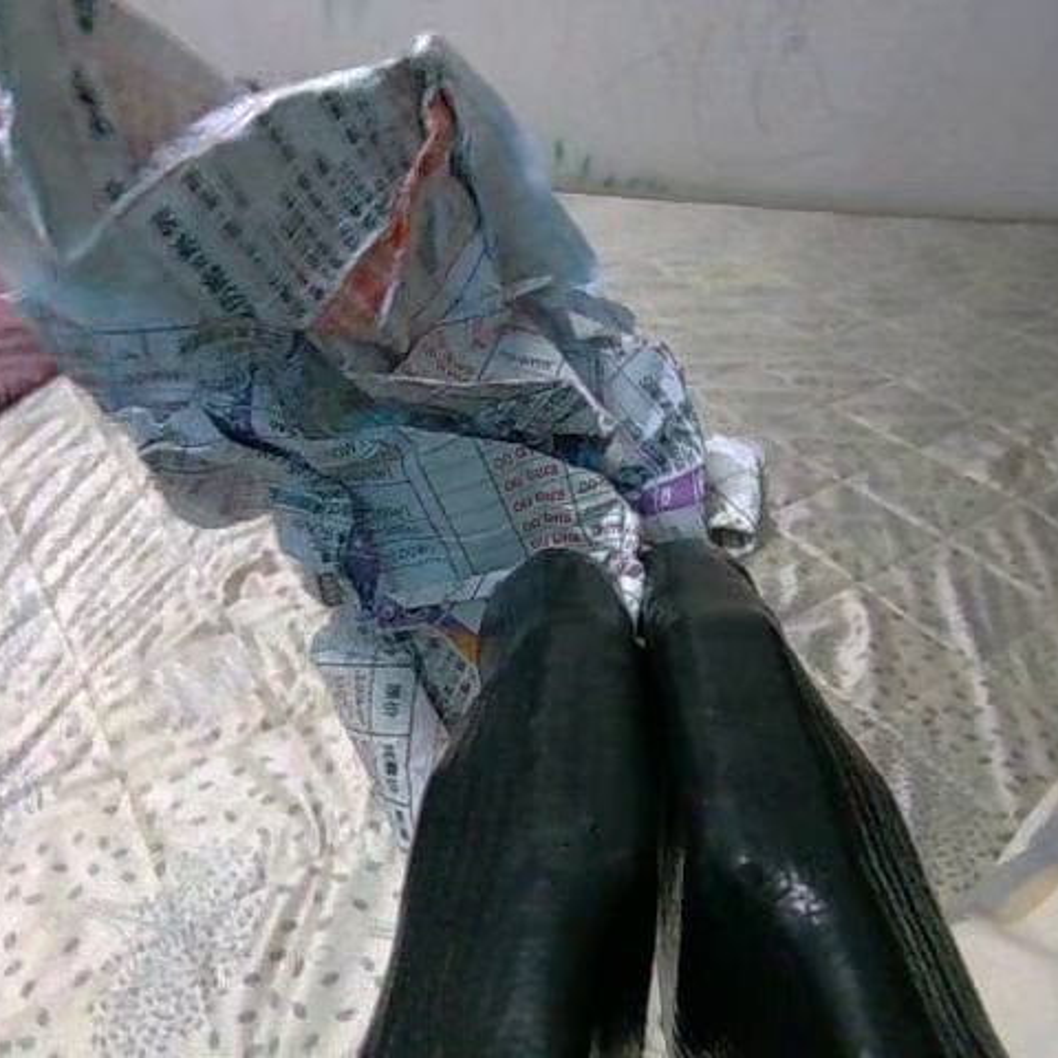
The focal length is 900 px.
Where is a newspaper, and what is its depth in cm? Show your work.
Position in the image: (322, 285)
Edges: (135, 437), (518, 136)
Size in pixels = sqrt((518 - 135)^2 + (437 - 136)^2) = 487 px
True size: about 5.3 cm
Distance = focal length * true size / size in pixels = 900 * 5.3 / 487 = 9.8 cm
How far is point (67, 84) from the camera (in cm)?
7.3
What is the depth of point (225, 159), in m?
0.081
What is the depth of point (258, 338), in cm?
9.4
